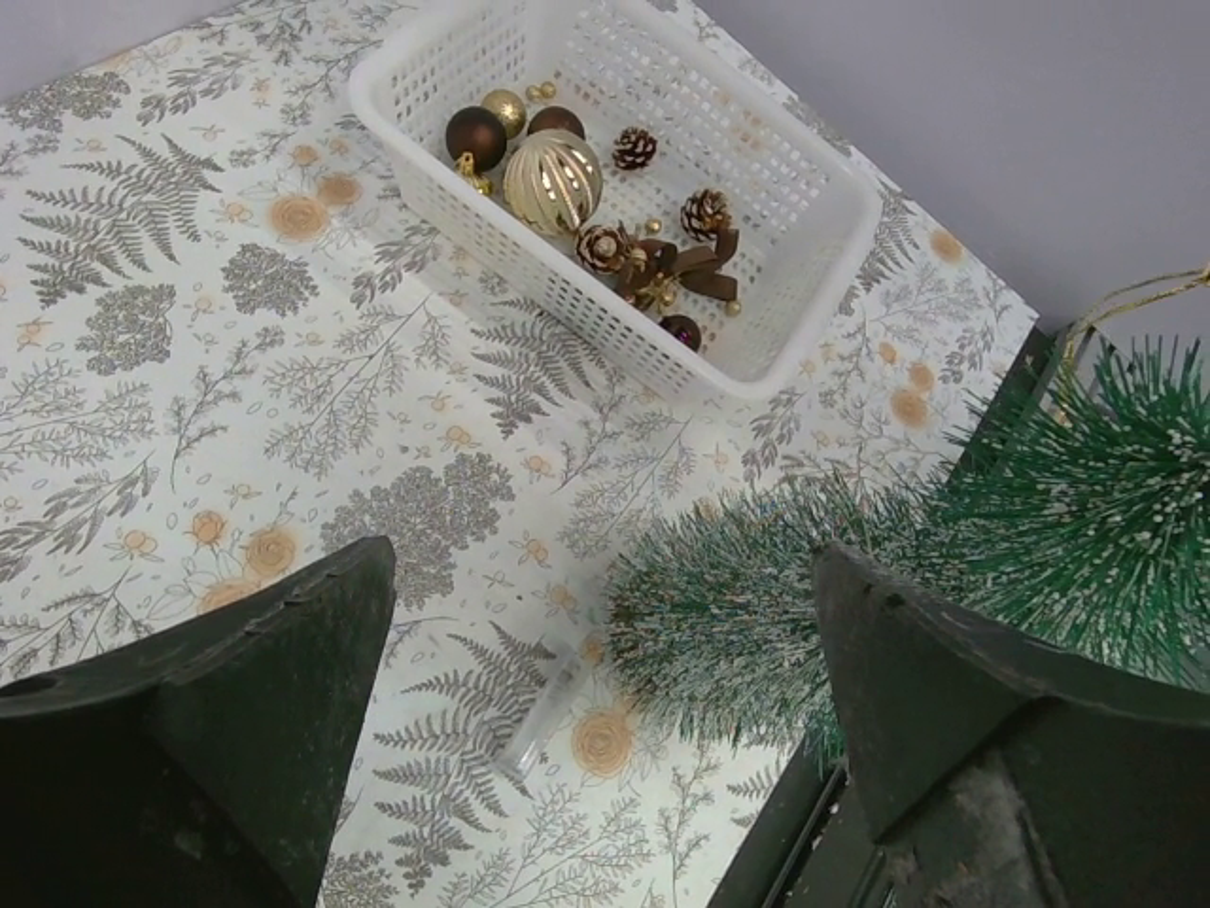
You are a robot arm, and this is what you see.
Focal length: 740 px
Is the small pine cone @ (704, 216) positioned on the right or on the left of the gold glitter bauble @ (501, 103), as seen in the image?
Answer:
Right.
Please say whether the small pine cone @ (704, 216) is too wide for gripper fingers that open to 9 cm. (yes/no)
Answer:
No.
